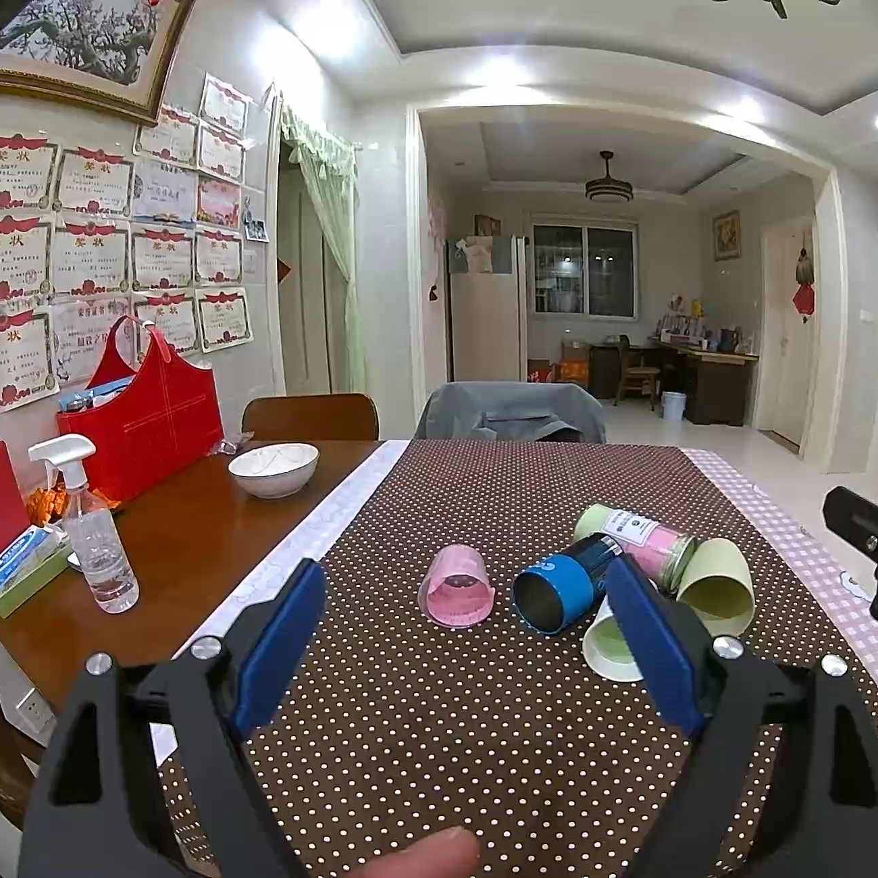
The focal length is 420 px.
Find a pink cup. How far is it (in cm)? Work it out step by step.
Position in the image: (454, 592)
Opposite edges: (428, 572), (493, 603)
Size in pixels = √((493 − 428)² + (603 − 572)²) = 72 px
True size ≈ 6.8 cm
Depth = focal length × true size / size in pixels = 420 × 6.8 / 72 = 39.7 cm
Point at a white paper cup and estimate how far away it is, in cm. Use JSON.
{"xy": [604, 648], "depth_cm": 32.7}
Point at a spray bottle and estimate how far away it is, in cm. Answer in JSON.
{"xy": [117, 571], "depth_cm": 35.4}
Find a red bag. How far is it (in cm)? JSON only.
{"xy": [162, 422], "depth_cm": 73.6}
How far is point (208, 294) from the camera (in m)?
1.097
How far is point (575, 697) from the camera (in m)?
0.288
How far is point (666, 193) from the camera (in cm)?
396.1
